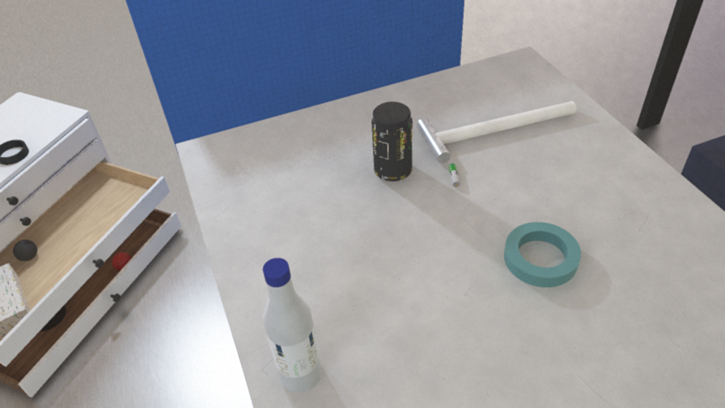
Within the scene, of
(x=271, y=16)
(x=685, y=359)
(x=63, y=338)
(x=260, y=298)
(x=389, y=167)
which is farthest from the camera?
(x=63, y=338)

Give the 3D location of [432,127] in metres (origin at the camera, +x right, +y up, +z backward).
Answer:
(0.136, 0.148, -1.207)

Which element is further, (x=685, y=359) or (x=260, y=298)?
(x=260, y=298)

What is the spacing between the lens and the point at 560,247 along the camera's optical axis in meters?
0.999

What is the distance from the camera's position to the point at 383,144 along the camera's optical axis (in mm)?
1075

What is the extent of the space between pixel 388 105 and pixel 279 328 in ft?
1.583

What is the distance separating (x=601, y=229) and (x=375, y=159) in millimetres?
401

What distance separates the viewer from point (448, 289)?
37.76 inches

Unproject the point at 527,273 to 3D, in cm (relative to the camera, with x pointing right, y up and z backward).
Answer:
(25.1, -10.5, -94.3)

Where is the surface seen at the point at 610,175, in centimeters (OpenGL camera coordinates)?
(44.7, 5.2, -112.0)

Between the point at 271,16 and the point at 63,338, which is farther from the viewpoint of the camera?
the point at 63,338

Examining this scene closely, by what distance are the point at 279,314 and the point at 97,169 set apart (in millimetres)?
1714

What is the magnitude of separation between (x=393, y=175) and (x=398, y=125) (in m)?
0.110

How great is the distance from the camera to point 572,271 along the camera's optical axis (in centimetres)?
94.5

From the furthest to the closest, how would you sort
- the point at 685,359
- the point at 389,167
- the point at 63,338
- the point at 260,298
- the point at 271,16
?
1. the point at 63,338
2. the point at 271,16
3. the point at 389,167
4. the point at 260,298
5. the point at 685,359

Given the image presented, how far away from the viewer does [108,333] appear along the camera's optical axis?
1.957 metres

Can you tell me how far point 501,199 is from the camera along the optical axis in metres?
1.091

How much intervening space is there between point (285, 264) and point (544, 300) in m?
0.433

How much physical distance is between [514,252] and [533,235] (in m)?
0.059

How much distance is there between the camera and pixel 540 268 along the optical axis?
0.948m

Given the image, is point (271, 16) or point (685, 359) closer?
point (685, 359)

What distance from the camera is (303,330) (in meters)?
0.761

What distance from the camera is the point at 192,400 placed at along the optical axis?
177.7cm
